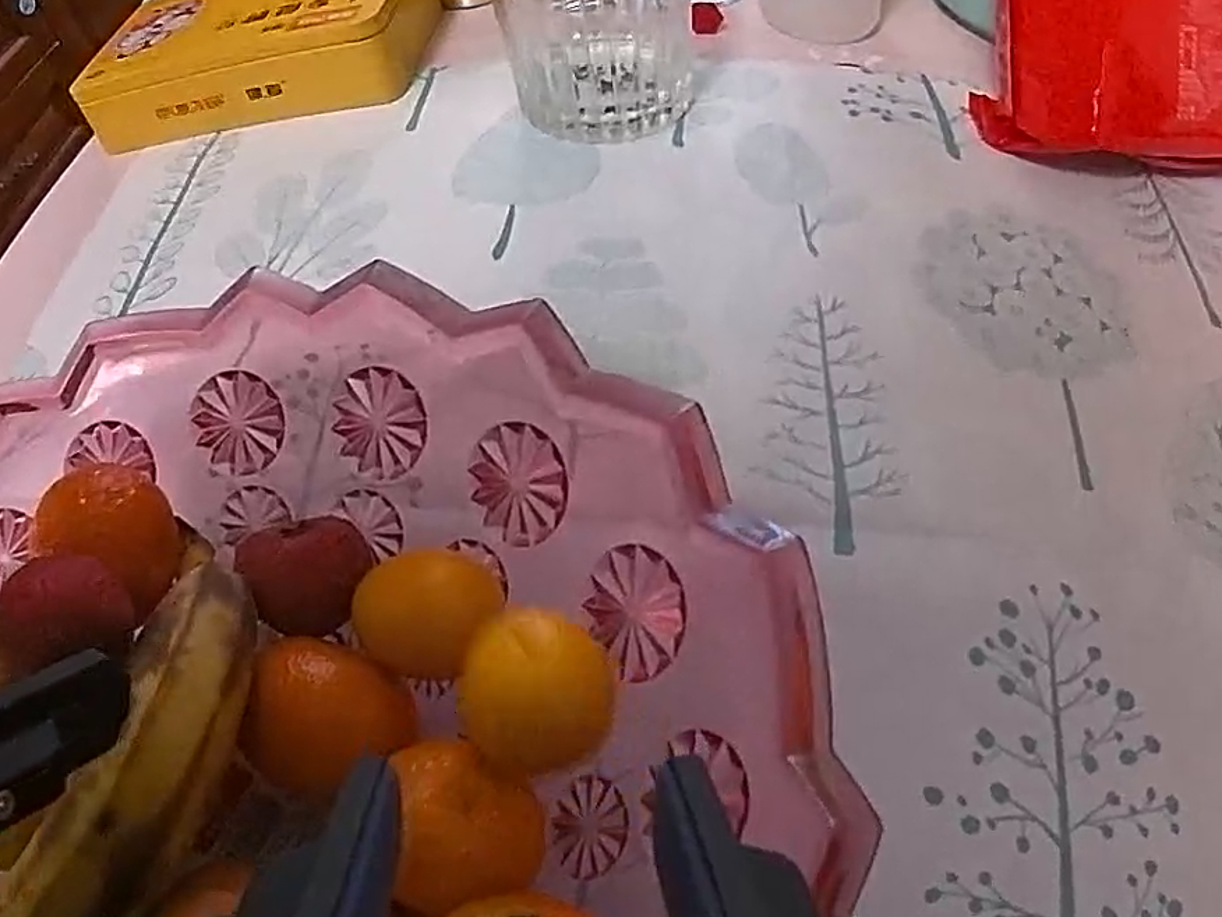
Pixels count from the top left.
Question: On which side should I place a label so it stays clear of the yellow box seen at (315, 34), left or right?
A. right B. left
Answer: A

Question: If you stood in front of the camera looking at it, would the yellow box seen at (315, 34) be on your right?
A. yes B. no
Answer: A

